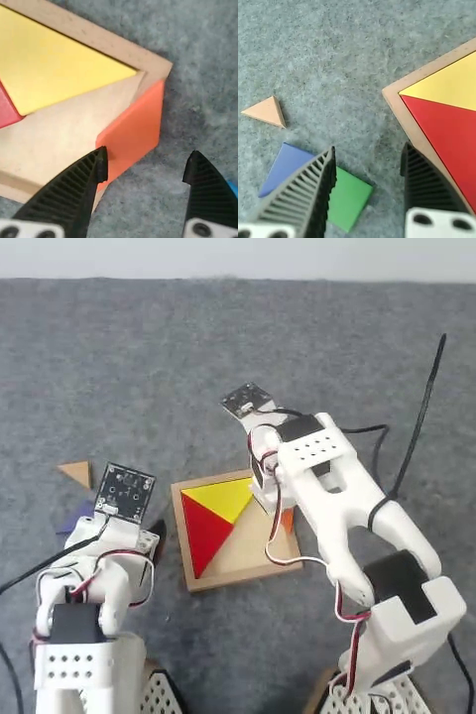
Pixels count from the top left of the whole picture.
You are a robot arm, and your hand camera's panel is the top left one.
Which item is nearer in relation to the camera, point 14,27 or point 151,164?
point 14,27

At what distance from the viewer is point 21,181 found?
6.08 inches

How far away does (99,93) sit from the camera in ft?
0.423

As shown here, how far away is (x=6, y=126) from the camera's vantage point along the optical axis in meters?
0.133

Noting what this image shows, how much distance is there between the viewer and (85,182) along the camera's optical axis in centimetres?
9.8

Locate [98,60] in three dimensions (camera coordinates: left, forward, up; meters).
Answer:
(0.011, 0.116, 0.030)

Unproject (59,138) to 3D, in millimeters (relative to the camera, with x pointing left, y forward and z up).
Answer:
(37, 141, -12)

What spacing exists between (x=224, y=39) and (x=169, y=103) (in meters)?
0.044

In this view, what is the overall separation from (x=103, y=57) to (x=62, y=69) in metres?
0.023

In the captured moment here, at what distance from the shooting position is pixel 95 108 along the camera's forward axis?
0.435 ft

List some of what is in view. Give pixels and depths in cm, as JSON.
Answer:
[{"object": "grey mat", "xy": [224, 73], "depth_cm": 12.4}, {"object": "square wooden tray", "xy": [60, 134], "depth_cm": 14.0}]

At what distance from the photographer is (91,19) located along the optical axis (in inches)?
4.56

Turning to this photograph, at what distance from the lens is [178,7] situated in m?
0.113

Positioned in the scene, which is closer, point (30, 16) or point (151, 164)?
point (30, 16)

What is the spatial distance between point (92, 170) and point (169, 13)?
0.087 meters

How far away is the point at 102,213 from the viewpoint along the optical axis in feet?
0.545
